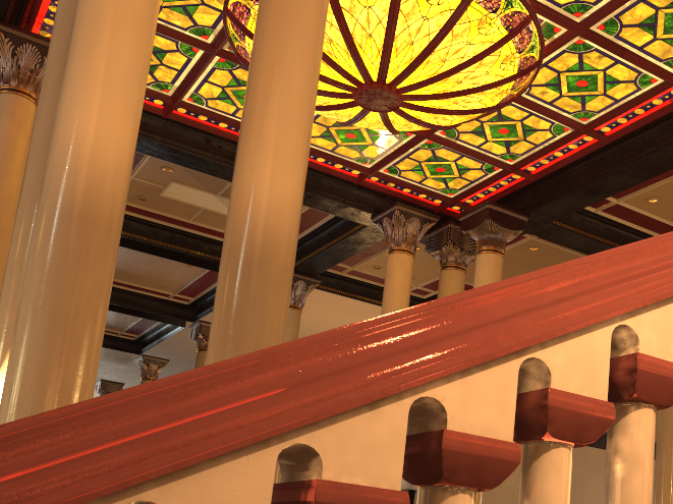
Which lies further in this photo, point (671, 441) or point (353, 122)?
point (671, 441)

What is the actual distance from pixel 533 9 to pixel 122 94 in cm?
480

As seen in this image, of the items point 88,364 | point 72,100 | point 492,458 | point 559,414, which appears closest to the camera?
point 492,458

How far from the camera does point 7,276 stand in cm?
462

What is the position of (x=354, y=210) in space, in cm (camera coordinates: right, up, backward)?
(24, 52, -1188)

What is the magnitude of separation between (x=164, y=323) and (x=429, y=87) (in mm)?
12272

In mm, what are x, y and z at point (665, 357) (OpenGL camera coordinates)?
(394, -123, -1024)

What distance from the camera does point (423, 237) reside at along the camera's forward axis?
40.9ft

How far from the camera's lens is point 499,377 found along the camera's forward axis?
0.90 meters

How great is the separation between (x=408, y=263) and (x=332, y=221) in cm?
191

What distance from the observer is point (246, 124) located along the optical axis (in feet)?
14.9

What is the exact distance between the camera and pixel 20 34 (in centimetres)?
893

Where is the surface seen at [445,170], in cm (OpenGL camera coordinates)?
(133, 98, -1113)

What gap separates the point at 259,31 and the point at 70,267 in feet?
5.30

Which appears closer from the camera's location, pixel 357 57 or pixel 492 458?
pixel 492 458

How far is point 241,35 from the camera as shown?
868 centimetres

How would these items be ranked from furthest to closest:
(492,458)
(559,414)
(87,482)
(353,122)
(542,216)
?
(542,216)
(353,122)
(559,414)
(492,458)
(87,482)

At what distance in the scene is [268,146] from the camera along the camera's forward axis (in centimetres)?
443

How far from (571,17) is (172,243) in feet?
25.7

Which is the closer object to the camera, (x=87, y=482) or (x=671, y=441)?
(x=87, y=482)

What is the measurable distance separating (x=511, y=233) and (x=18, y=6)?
5.93 m

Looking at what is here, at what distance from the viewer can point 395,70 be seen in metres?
8.24

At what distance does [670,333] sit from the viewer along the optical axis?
40.8 inches
